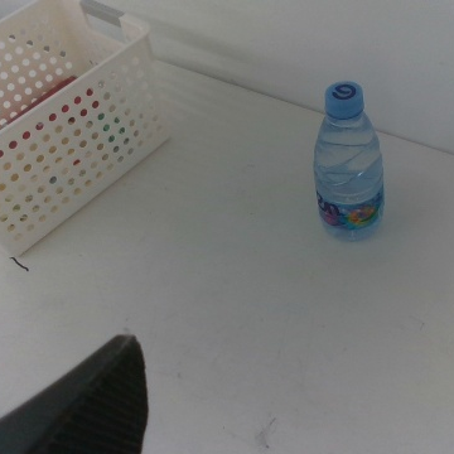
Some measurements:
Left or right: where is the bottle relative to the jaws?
Looks like right.

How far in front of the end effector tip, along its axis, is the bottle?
Roughly 38cm.

